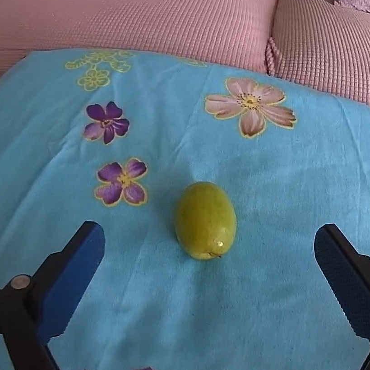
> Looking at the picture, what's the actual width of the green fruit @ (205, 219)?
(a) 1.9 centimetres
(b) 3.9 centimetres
(b)
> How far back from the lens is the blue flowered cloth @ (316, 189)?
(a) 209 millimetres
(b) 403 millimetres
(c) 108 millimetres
(a)
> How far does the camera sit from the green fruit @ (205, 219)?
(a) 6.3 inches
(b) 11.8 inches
(a)
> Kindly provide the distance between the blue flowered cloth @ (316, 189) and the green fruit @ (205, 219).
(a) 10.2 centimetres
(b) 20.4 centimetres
(a)
